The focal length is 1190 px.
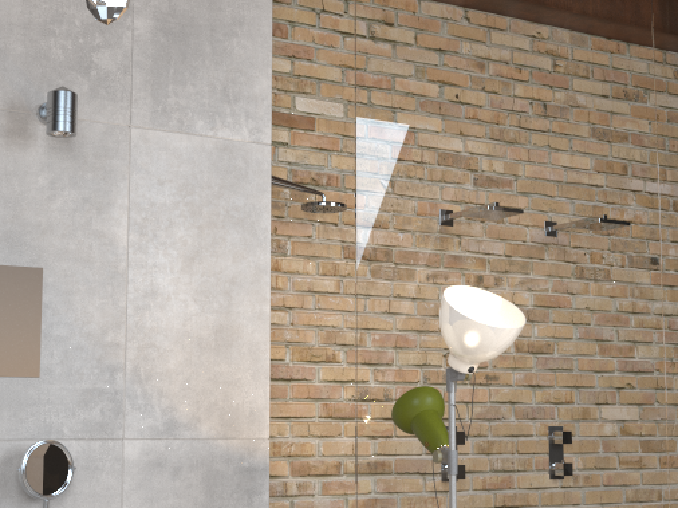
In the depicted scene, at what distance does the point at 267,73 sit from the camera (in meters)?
4.65

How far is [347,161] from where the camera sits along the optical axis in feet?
17.3

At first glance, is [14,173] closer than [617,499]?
Yes

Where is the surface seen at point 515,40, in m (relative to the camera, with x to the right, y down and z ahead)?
(0.66, -0.80, 4.48)

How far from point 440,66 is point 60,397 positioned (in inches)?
69.9

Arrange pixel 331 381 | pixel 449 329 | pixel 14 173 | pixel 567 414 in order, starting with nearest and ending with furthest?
pixel 449 329 < pixel 14 173 < pixel 567 414 < pixel 331 381

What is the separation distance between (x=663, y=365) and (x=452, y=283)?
104 cm

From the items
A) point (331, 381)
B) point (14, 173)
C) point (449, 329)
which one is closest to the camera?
point (449, 329)

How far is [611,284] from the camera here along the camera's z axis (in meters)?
4.57

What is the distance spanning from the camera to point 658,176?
4.77m

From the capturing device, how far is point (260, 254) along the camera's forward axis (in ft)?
14.9

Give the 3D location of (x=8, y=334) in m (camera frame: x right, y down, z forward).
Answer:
(-1.12, 0.27, 4.01)

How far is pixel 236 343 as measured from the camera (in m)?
4.44

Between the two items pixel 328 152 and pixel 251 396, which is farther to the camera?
pixel 328 152

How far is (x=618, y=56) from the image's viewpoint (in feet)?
15.6

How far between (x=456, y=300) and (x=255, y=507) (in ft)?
4.11

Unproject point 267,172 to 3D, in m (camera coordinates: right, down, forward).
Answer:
(-0.28, -0.32, 4.59)

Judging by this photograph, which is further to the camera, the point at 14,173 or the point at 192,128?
the point at 192,128

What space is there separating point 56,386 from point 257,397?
77cm

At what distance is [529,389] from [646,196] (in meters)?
0.98

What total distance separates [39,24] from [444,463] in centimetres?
208

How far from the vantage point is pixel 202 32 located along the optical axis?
4.53 metres

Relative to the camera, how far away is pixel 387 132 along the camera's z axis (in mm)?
4135
